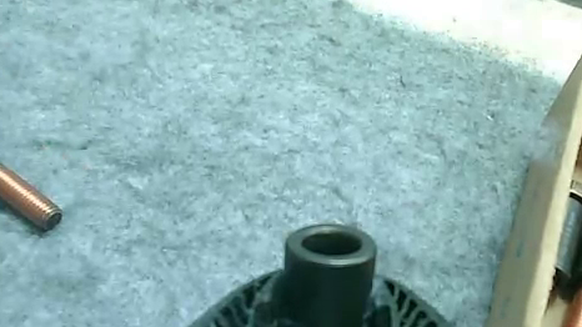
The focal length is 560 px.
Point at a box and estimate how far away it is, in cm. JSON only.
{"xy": [530, 256], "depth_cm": 17.4}
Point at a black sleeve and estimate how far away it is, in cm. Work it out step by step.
Location: (326, 311)
Edges: (275, 313), (363, 323)
Apparent size = √((363 − 275)² + (323 − 313)²) = 89 px
True size ≈ 1.8 cm
Distance from the camera = focal length × true size ÷ apparent size = 560 × 1.8 ÷ 89 = 11.3 cm
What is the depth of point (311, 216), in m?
0.220
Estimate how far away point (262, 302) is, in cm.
10.8
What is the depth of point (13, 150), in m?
0.219
